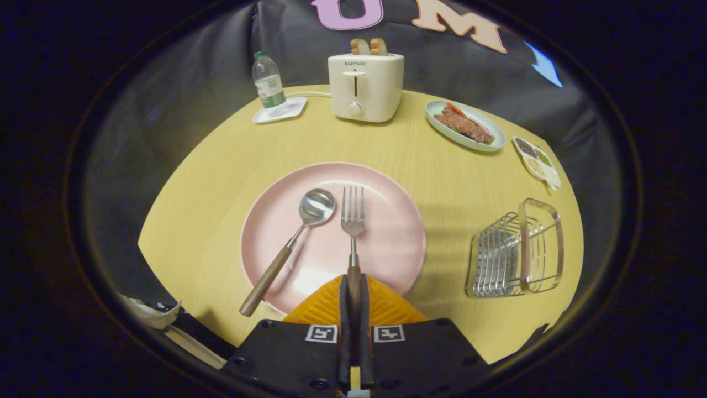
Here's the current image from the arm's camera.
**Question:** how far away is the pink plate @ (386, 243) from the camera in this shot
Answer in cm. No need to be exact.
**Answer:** I'd estimate 20 centimeters.

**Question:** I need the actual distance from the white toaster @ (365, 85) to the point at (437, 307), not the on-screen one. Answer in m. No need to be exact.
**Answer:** ~0.39 meters

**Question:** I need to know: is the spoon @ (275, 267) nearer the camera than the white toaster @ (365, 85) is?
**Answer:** yep

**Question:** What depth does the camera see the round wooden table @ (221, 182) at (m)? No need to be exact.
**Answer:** The round wooden table @ (221, 182) sits about 0.27 meters away.

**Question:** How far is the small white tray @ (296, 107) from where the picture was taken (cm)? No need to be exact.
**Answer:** 40 centimeters.

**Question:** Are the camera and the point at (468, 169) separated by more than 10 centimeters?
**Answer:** yep

